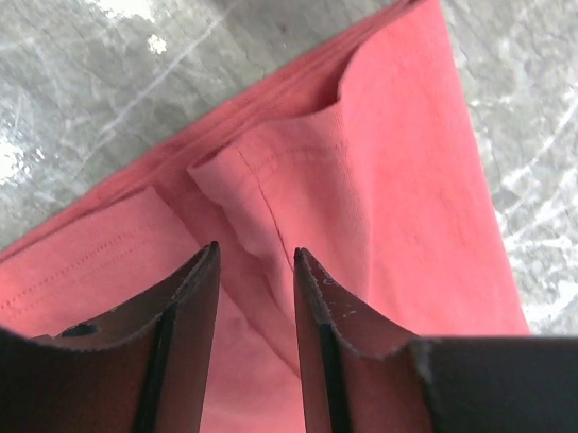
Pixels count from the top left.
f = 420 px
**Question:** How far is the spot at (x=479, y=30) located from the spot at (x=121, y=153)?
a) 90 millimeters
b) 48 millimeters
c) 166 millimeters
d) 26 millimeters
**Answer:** c) 166 millimeters

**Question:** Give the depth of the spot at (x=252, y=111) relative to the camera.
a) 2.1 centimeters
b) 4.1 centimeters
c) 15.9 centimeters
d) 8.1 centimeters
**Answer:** c) 15.9 centimeters

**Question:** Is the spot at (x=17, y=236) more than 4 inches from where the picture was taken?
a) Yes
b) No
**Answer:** a) Yes

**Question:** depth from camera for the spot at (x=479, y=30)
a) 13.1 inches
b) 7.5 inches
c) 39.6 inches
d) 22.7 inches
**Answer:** b) 7.5 inches

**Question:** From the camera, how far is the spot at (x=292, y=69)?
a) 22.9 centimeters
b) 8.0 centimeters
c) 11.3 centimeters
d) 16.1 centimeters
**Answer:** d) 16.1 centimeters

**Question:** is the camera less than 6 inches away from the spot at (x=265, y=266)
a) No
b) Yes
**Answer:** a) No

